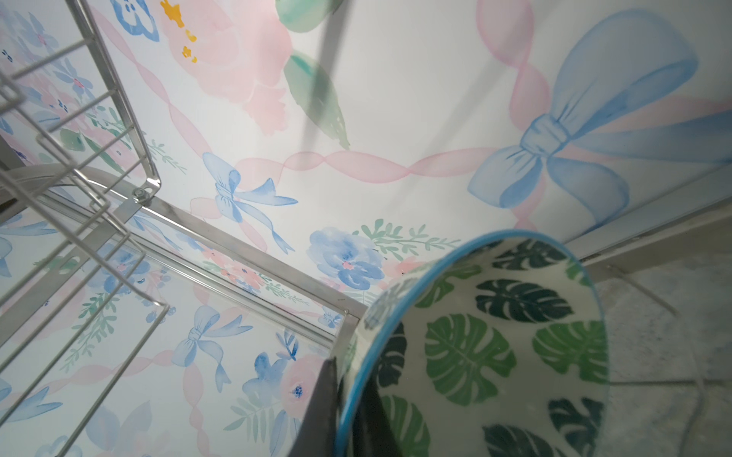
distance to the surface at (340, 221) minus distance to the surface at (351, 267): -77 mm
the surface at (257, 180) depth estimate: 363 mm
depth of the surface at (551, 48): 158 mm
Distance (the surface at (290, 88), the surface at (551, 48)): 201 mm
